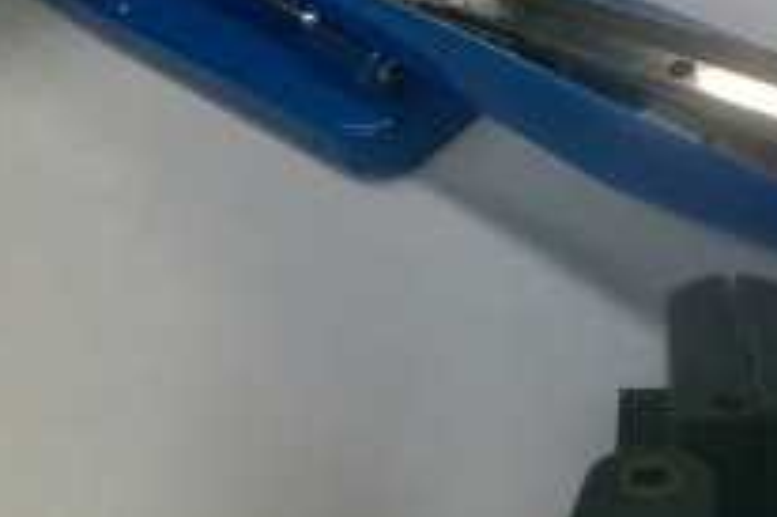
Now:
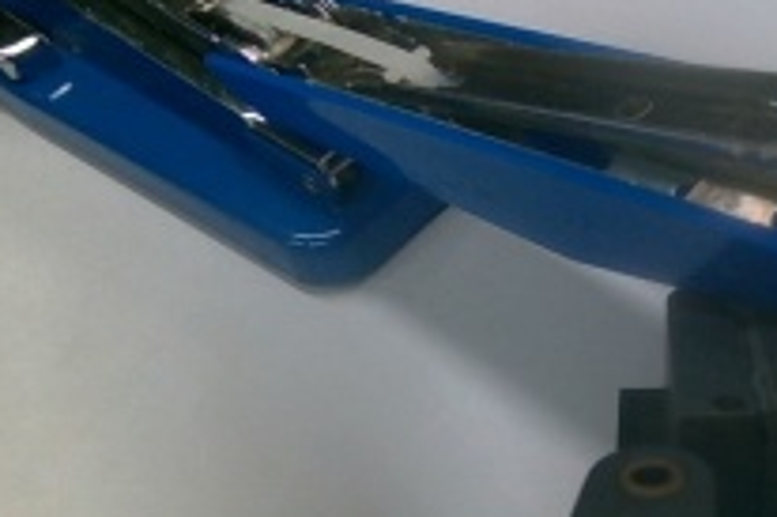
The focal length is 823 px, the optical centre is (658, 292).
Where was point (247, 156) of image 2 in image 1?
[303, 55]
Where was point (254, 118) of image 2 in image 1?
[312, 20]
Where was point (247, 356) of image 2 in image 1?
[301, 235]
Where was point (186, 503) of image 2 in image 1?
[247, 357]
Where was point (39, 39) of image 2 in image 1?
out of view
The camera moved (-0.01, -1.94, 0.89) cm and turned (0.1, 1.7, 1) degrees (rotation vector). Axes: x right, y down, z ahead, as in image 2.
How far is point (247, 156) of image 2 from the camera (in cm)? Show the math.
Same point in image 1: (303, 55)
Lens distortion: small
Without the rotation = (303, 55) rotated by (-0.1, -1.7, -1) degrees = (270, 60)
Disparity in y = 60 - 156 = -96 px
Pixels from centre = 60 - 292 = -232 px
Depth = (focal length * move down - pixels from centre * move ahead) / disparity = (823 * (-1.94) - (-232) * 0.89) / (-96) = (-1596.62 - (-206.48)) / (-96) = -1390.14 / (-96) = 14.5 cm
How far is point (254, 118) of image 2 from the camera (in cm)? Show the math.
Same point in image 1: (312, 20)
Lens distortion: small
Without the rotation = (312, 20) rotated by (-0.1, -1.7, -1) degrees = (278, 24)
Disparity in y = 24 - 118 = -94 px
Pixels from centre = 24 - 292 = -268 px
Depth = (focal length * move down - pixels from centre * move ahead) / disparity = (823 * (-1.94) - (-268) * 0.89) / (-94) = (-1596.62 - (-238.52)) / (-94) = -1358.1 / (-94) = 14.4 cm
